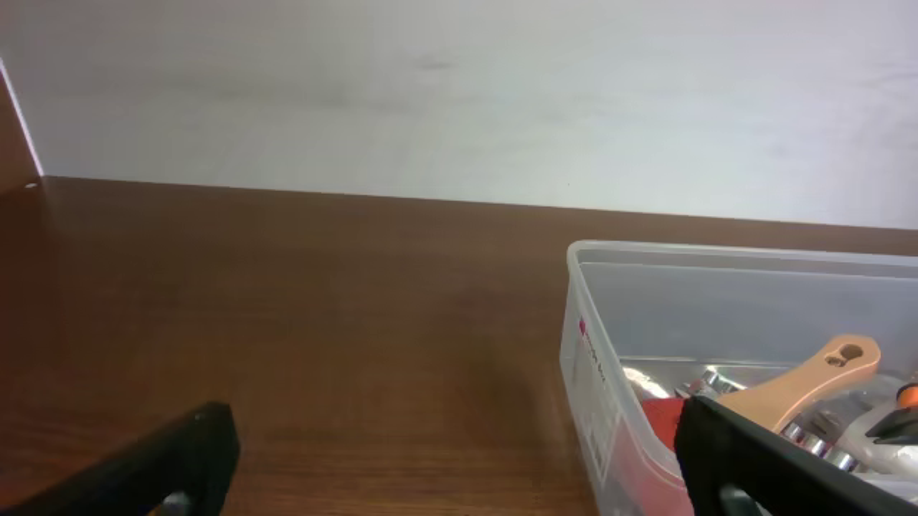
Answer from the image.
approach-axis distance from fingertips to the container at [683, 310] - 0.224 m
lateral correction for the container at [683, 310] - right
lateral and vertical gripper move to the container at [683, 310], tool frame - 0.169 m right, then 0.115 m down
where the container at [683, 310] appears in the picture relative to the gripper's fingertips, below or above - above
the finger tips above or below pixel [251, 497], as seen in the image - above
